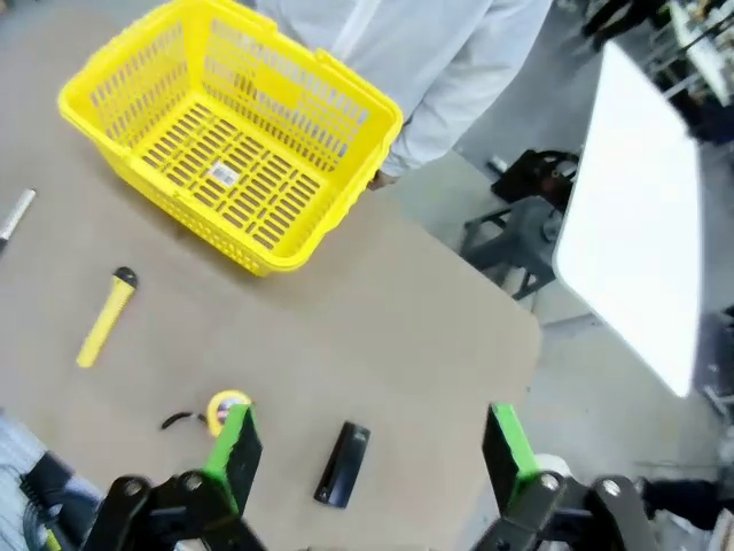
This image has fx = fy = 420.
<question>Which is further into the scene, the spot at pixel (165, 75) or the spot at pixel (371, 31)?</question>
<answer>spot at pixel (371, 31)</answer>
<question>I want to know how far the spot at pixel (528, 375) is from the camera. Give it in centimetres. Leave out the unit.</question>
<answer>67.4</answer>
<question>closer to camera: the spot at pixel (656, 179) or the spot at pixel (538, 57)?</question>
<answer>spot at pixel (656, 179)</answer>
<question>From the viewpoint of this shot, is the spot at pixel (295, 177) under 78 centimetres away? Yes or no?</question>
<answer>Yes</answer>
